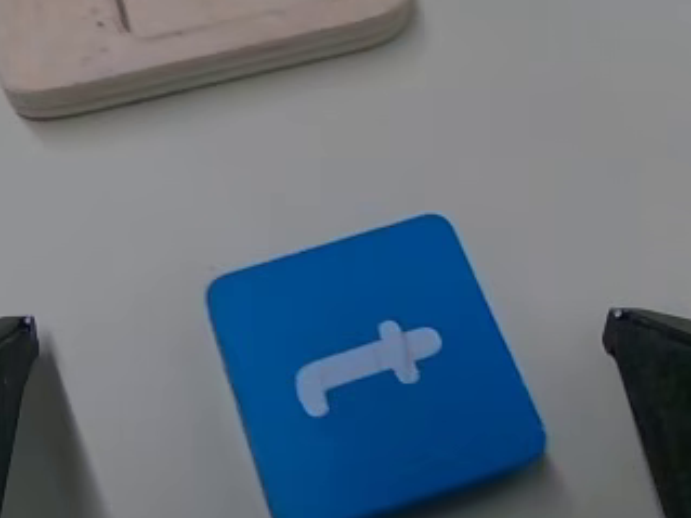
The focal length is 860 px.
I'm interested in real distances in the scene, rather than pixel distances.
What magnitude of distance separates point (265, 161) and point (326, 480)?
0.143 feet

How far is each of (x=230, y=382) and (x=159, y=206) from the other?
2.8 cm

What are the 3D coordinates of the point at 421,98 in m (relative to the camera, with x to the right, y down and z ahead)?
(0.010, -0.022, 0.118)

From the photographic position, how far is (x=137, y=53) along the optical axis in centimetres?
11.0

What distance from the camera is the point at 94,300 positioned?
10.2 centimetres

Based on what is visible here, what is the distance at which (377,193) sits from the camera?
11.2cm

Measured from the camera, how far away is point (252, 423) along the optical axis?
91mm

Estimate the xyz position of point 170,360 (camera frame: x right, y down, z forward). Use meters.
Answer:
(-0.021, 0.012, 0.100)

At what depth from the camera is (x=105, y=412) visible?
3.82 inches

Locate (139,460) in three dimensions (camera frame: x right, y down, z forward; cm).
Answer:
(-2.3, 2.3, 9.5)

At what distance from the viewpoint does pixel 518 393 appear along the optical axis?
9.4 cm

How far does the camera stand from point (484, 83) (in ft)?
0.39

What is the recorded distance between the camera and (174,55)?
0.11 metres

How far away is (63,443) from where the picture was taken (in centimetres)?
9.5

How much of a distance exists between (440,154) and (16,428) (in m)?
0.06

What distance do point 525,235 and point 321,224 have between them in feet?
0.08

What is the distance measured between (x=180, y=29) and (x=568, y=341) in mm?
63

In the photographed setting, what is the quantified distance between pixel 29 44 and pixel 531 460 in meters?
0.08
